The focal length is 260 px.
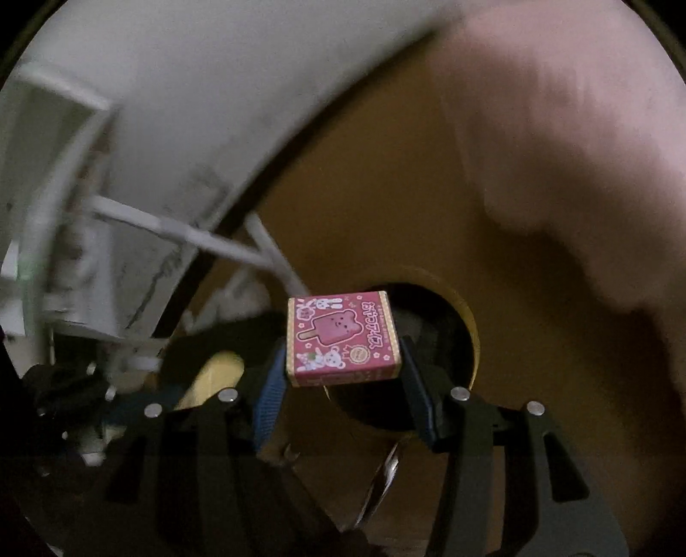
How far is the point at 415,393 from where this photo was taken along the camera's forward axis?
9.5cm

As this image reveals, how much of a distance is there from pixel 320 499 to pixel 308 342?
0.73 meters

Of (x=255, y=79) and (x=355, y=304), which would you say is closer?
(x=355, y=304)

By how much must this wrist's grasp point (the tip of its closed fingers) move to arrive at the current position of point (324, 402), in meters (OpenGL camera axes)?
(-0.047, -0.268, -0.486)

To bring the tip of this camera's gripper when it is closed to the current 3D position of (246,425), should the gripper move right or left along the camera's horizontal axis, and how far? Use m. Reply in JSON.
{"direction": "left", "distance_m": 0.032}

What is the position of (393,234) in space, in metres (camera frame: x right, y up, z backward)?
(0.123, 0.116, -0.620)

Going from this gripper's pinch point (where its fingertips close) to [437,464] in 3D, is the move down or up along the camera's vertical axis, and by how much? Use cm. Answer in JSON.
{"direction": "down", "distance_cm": 35.9}

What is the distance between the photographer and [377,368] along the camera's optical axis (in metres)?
0.11

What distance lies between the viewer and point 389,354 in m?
0.12

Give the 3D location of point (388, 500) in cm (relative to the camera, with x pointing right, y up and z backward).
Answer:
(10.9, -52.2, -45.9)

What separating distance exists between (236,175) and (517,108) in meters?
0.85

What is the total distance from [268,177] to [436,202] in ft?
1.96

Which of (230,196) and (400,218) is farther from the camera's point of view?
(230,196)

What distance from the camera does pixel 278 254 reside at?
79.3 cm

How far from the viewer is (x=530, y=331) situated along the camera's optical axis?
1.389 ft

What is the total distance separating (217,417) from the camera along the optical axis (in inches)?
2.64

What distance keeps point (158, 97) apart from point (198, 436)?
782 mm

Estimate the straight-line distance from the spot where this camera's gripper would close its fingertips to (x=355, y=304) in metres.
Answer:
0.03

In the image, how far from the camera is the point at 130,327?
882 mm

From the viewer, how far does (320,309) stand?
128 mm

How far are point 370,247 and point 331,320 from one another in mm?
534

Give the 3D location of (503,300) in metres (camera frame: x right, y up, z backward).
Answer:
(0.331, -0.038, -0.466)

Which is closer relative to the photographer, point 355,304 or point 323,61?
point 355,304

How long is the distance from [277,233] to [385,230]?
36.2cm

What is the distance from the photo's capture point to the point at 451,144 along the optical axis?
587mm

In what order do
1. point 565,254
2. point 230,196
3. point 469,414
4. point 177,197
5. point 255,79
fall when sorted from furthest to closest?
1. point 230,196
2. point 177,197
3. point 255,79
4. point 565,254
5. point 469,414

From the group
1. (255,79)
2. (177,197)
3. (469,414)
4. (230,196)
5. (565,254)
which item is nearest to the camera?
(469,414)
